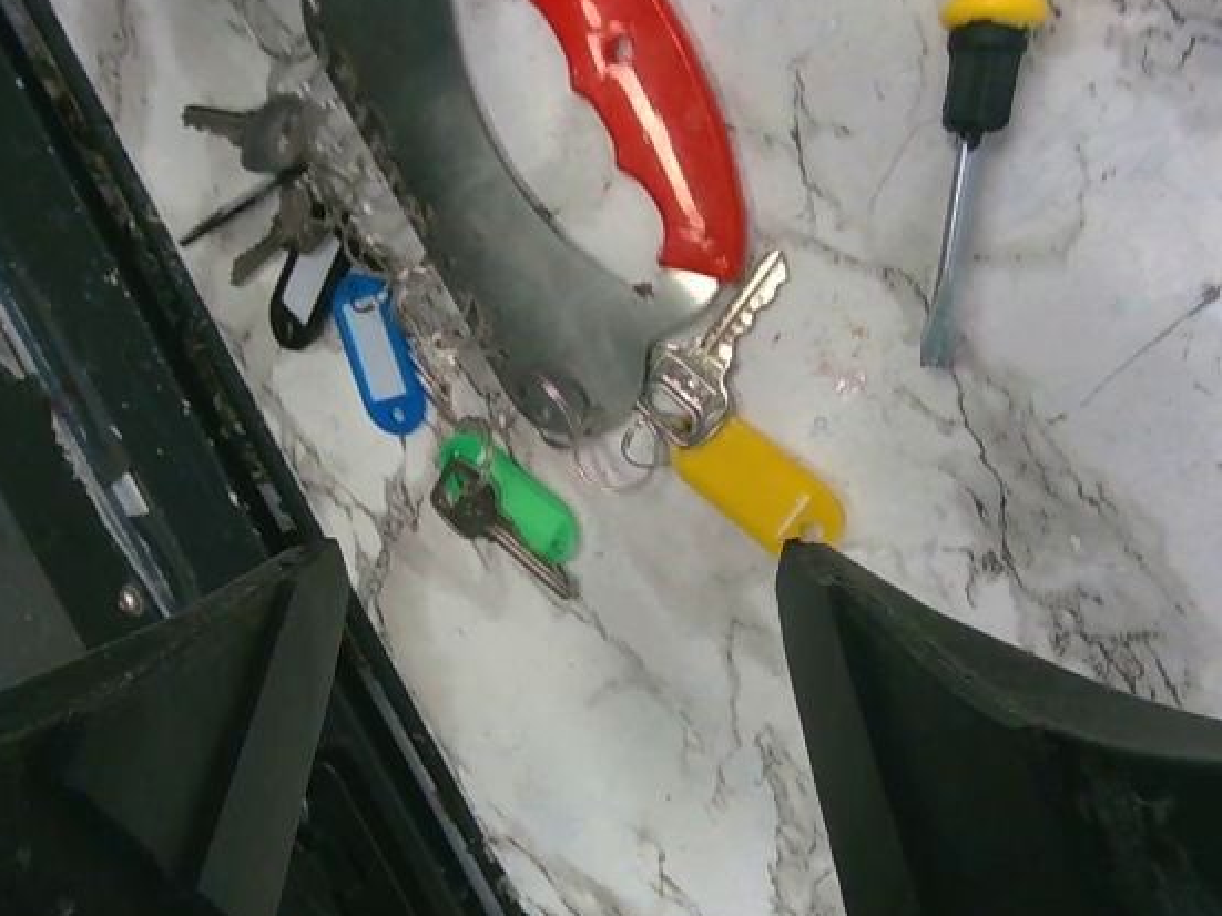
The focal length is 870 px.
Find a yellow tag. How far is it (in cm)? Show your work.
Position in the image: (739, 469)
Edge pixels: (733, 522), (788, 456)
Size in the image = √((788 − 733)² + (522 − 456)²) = 86 px
Actual size ≈ 2.2 cm
Depth = focal length × actual size ÷ size in the image = 870 × 2.2 ÷ 86 = 22.3 cm
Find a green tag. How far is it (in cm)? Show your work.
Position in the image: (546, 524)
Edge pixels: (454, 437), (575, 551)
Size in the image = √((575 − 454)² + (551 − 437)²) = 166 px
Actual size ≈ 4.9 cm
Depth = focal length × actual size ÷ size in the image = 870 × 4.9 ÷ 166 = 25.7 cm
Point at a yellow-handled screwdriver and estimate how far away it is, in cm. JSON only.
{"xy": [994, 7], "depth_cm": 16.0}
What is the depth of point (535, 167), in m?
0.226
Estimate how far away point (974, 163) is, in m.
0.177
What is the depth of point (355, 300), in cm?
25.9
